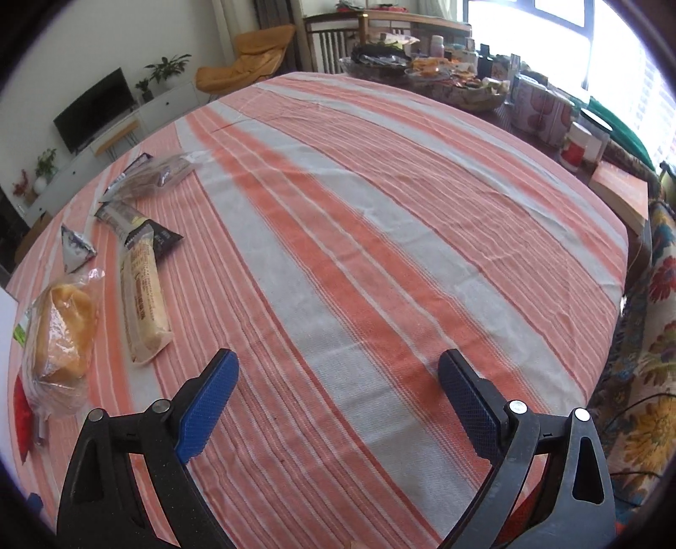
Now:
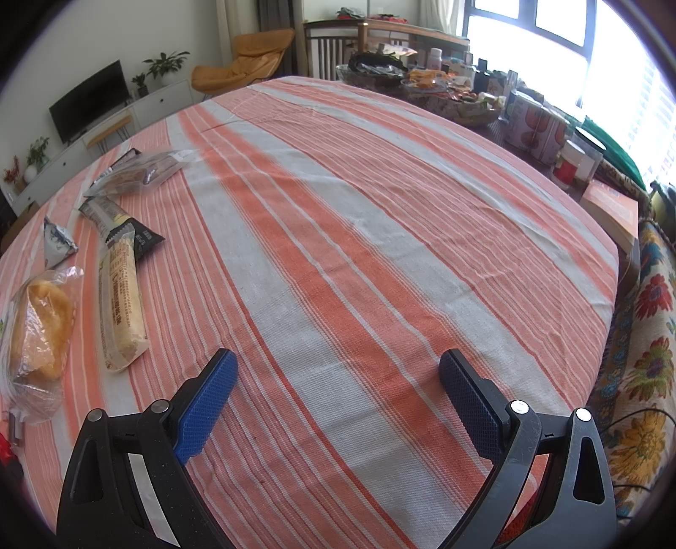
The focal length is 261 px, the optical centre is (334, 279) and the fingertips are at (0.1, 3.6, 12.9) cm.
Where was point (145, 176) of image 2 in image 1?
[159, 179]
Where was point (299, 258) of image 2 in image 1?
[313, 247]
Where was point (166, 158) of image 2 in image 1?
[179, 161]
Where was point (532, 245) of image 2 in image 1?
[538, 227]
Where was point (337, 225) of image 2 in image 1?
[348, 215]
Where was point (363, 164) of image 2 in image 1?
[371, 155]
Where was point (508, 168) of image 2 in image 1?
[514, 152]
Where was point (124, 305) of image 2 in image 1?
[147, 301]
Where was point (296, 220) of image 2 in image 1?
[309, 212]
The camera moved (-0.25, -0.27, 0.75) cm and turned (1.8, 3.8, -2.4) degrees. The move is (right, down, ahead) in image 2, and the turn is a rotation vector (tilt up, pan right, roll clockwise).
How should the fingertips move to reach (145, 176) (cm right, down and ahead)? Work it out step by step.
Same point in image 1: (159, 179)
Lens distortion: too large to triangulate
Estimated depth ≈ 18.6 cm
Right of the camera ≈ -18.1 cm
Down from the camera ≈ -9.8 cm
From the fingertips = (right, down, depth) − fingertips = (-18.1, -9.8, 18.6) − (0.1, 3.6, 12.9) = (-18.2, -13.4, 5.7) cm
Between the fingers? no
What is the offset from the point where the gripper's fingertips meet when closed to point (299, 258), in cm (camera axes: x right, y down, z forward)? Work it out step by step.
Same point in image 1: (313, 247)
Lens distortion: small
Corrected for the turn = (313, 247) rotated by (-1.8, -3.8, 2.4) degrees = (297, 254)
Parallax in y = 254 − 258 = -4 px, too small to triangulate
Estimated depth ≈ 14.8 cm
Right of the camera = (x − centre x) × depth / focal length = (299 − 334) × 14.8 / 261 = -2.0 cm
Down from the camera = (y − centre y) × depth / focal length = (258 − 279) × 14.8 / 261 = -1.2 cm
From the fingertips = (right, down, depth) − fingertips = (-2.0, -1.2, 14.8) − (0.1, 3.6, 12.9) = (-2.1, -4.8, 1.9) cm
Between the fingers? no
